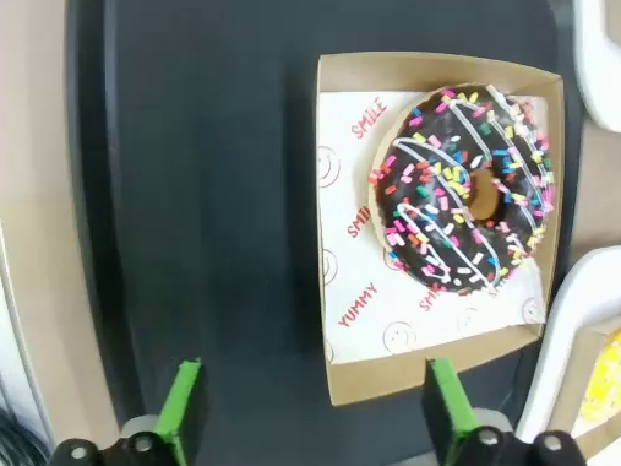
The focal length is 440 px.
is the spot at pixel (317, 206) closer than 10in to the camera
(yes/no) yes
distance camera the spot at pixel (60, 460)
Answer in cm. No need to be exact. Close to 8cm.
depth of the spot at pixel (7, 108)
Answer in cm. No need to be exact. Looks like 14cm.
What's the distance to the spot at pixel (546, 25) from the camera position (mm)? I'd estimate 216mm.
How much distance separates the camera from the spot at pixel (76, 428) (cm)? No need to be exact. Its depth is about 19cm.
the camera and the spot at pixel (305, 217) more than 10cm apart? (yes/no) yes
